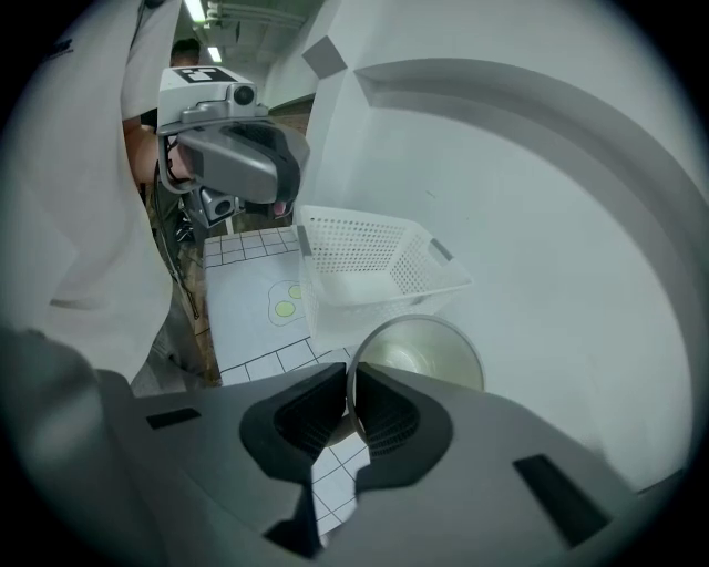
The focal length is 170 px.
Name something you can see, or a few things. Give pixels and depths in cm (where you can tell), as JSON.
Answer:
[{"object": "empty basket", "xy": [371, 260], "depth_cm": 51.3}, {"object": "cup", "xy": [423, 352]}]

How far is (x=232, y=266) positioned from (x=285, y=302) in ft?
0.666

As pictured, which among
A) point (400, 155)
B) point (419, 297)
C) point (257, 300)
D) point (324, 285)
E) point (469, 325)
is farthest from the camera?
point (400, 155)

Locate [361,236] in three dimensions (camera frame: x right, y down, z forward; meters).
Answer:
(0.022, -0.107, 0.432)

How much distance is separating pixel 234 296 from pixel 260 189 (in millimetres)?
391

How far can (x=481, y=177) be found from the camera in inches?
16.07

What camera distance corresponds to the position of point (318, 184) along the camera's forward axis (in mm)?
921

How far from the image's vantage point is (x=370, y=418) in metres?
0.084

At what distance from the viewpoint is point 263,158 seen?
2.64 inches

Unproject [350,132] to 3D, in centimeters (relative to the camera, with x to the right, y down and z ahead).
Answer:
(-1.5, -81.3, 75.6)

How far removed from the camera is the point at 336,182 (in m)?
0.955

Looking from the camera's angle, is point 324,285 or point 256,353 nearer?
point 256,353

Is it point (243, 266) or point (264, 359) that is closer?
point (264, 359)

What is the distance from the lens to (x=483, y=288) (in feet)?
1.587

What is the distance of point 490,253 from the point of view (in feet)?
1.468

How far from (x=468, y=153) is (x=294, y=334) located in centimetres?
75.8

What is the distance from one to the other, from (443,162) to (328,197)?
0.723m

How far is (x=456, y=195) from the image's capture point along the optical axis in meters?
0.495
